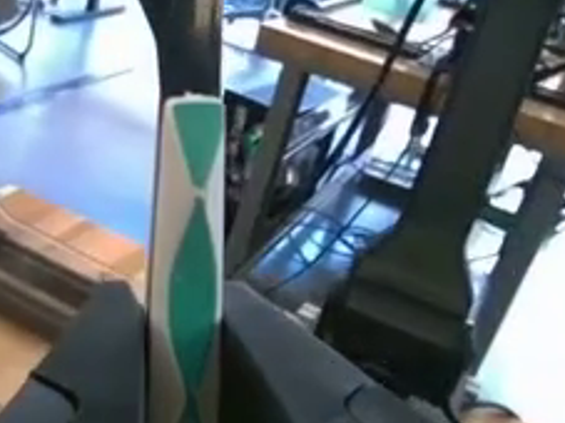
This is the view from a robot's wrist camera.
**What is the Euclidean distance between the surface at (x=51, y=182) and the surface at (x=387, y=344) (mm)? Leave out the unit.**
2343

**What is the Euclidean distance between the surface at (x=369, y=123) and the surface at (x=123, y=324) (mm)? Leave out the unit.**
2996

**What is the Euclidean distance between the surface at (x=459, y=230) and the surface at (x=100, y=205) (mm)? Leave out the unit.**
2260

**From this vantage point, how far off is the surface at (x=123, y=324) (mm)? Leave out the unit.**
88

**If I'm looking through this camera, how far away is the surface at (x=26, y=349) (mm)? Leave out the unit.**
577

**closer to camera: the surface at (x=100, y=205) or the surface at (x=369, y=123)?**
surface at (x=100, y=205)

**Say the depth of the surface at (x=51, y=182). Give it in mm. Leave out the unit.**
2676

